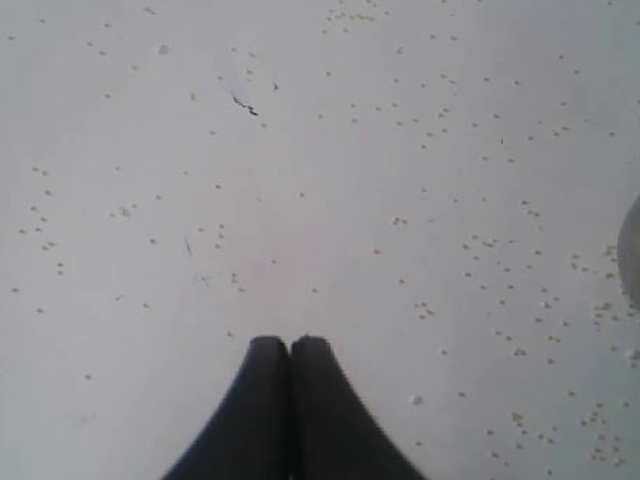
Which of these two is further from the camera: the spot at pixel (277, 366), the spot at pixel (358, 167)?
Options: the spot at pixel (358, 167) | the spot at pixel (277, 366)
the spot at pixel (358, 167)
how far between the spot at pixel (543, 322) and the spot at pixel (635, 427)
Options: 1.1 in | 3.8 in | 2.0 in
2.0 in
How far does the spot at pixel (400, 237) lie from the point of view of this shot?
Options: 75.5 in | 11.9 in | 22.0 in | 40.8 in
11.9 in
